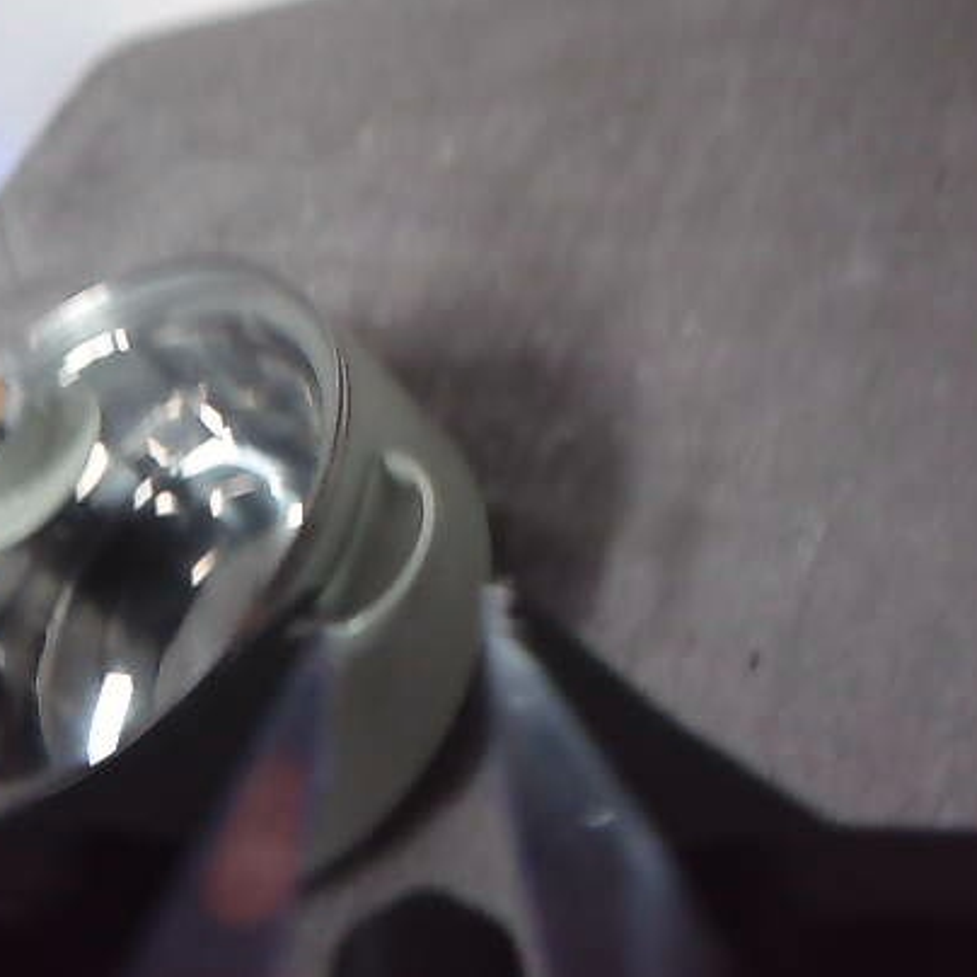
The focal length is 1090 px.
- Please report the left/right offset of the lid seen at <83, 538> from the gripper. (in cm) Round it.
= left 15
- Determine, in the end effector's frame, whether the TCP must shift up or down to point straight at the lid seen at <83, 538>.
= down
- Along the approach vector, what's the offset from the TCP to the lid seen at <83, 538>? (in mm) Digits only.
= 332
